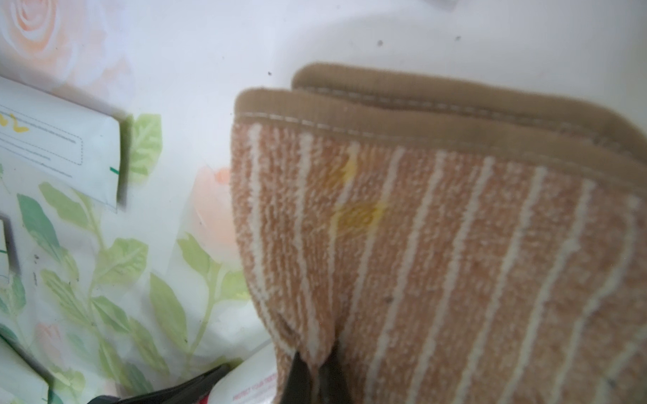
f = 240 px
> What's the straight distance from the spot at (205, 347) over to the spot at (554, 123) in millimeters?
Around 192 mm.
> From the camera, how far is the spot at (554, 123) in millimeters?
Around 75 mm.
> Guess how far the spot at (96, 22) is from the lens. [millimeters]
Around 121 mm.
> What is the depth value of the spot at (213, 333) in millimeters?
Around 141 mm.
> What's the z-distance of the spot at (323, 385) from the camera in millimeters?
Around 71 mm.
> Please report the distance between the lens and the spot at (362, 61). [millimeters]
Around 92 mm.
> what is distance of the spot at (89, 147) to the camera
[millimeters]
Around 130 mm.
